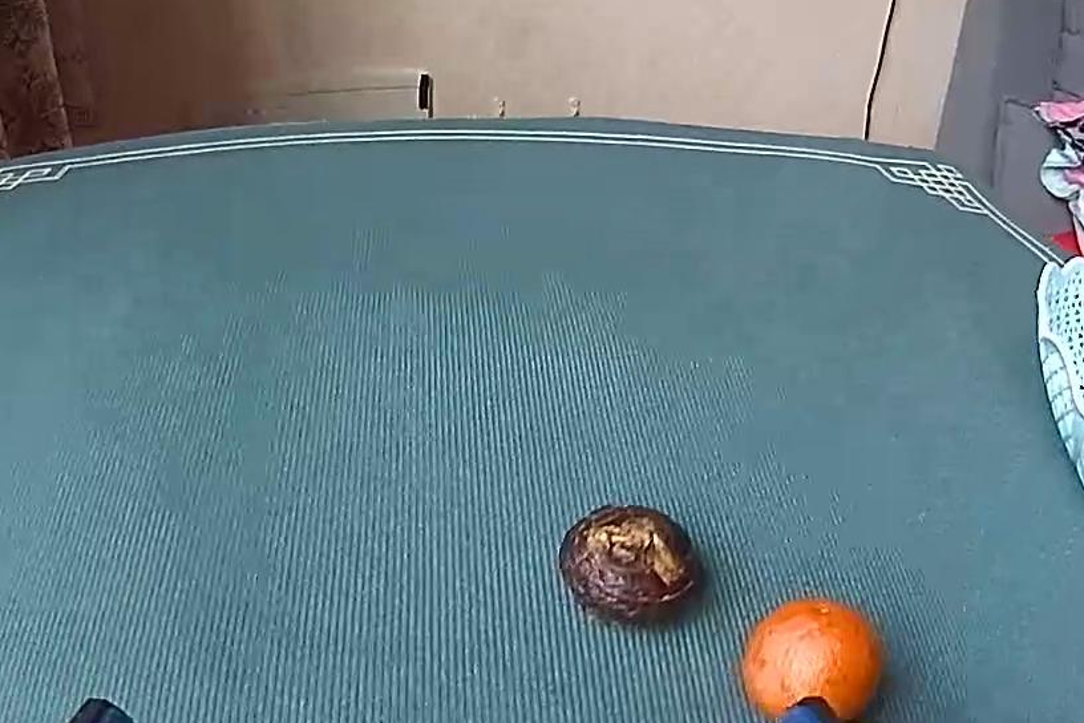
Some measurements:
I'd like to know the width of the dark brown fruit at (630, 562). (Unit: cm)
3.6
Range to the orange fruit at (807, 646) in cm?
19.3
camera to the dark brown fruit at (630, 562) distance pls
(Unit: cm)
22.3
